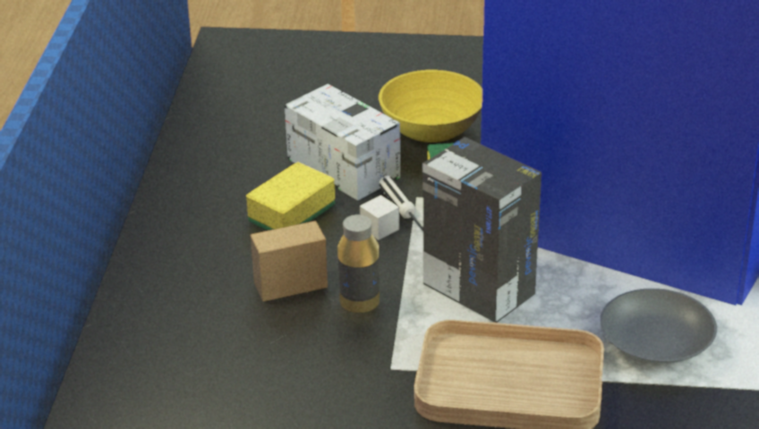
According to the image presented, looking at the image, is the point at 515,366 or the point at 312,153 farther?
the point at 312,153

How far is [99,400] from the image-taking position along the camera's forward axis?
1648mm

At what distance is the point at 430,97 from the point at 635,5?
510mm

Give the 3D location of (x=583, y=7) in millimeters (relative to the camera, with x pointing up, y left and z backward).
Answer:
(211, -207, -1652)

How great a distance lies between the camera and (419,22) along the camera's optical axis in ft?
12.38

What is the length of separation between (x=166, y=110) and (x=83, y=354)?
1.815ft

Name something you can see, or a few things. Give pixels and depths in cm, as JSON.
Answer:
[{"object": "tray", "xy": [509, 375], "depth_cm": 166.2}, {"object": "bowl", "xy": [431, 104], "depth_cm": 208.9}]

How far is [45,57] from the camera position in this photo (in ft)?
5.51

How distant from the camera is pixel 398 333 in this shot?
67.93 inches

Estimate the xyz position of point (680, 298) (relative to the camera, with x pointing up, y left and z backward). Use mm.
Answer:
(-89, -321, -1734)

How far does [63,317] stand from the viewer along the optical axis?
173.8cm

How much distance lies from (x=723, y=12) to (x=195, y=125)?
30.01 inches

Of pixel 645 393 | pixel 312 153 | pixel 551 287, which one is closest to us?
pixel 645 393

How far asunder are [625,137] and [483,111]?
0.547 feet

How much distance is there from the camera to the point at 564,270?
1.81 meters

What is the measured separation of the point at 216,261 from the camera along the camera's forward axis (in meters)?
1.84

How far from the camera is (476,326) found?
5.606 feet

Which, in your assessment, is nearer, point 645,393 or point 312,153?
point 645,393
